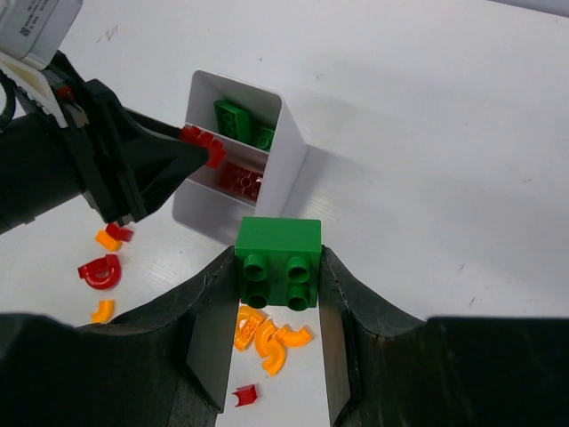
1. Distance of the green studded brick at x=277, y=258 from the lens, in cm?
Looks like 12.6 centimetres.
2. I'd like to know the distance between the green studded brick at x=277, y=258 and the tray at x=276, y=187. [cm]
24.2 centimetres
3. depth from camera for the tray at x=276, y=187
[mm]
365 millimetres or so.
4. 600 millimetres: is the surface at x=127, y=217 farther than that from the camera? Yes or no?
no
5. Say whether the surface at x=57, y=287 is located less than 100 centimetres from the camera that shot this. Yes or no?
yes
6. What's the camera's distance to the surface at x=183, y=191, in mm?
About 377 millimetres.
